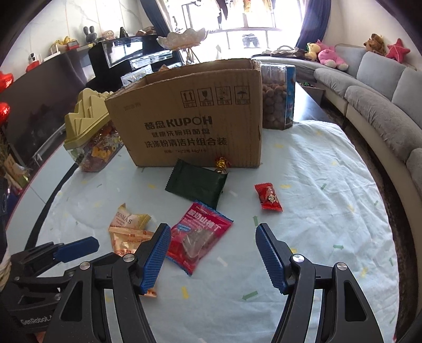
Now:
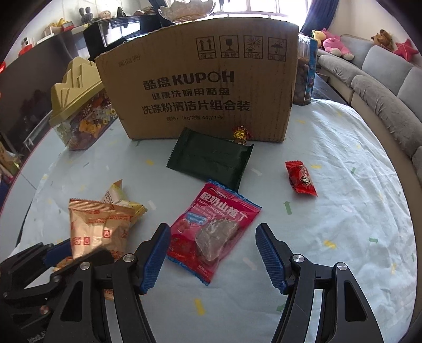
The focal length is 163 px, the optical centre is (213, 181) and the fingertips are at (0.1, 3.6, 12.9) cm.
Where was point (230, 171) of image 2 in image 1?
[211, 194]
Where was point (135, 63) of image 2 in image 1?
[137, 109]
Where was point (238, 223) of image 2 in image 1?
[214, 232]
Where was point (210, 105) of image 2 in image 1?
[196, 142]
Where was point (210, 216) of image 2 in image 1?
[194, 227]
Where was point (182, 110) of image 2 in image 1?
[175, 145]
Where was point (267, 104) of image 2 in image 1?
[240, 138]
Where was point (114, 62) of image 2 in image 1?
[120, 106]
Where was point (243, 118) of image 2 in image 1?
[223, 150]
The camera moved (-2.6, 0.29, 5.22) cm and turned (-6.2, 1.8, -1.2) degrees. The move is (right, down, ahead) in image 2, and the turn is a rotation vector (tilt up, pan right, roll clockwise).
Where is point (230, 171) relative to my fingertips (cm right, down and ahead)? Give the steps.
Match in image 1: (211, 194)
Lens distortion: small
Without the rotation = (211, 194) rotated by (6.2, -1.8, 1.2) degrees = (206, 176)
Parallax in x = 206 - 230 = -24 px
Pixels from centre = 206 - 213 = -7 px
Depth = (focal length * move right - pixels from centre * move ahead) / parallax = (163 * (-2.6) - (-7) * 5.22) / (-24) = (-423.8 - (-36.54)) / (-24) = -387.26 / (-24) = 16.1 cm
Right of the camera = (x - centre x) * depth / focal length = (230 - 213) * 16.1 / 163 = 1.7 cm
Down from the camera = (y - centre y) * depth / focal length = (171 - 181) * 16.1 / 163 = -1.0 cm
Offset = (right, down, depth) - fingertips = (1.7, -1.0, 16.1) - (0.1, 3.6, 12.9) = (1.6, -4.6, 3.2) cm
Would closing now pinch that exact spot? no
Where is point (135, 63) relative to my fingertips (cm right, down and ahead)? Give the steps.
Match in image 1: (137, 109)
Lens distortion: too large to triangulate
Depth by eye: about 12.5 cm
Right of the camera: about -8.3 cm
Down from the camera: about -12.6 cm
Offset = (right, down, depth) - fingertips = (-8.3, -12.6, 12.5) - (0.1, 3.6, 12.9) = (-8.4, -16.2, -0.4) cm
Would closing now pinch that exact spot? no
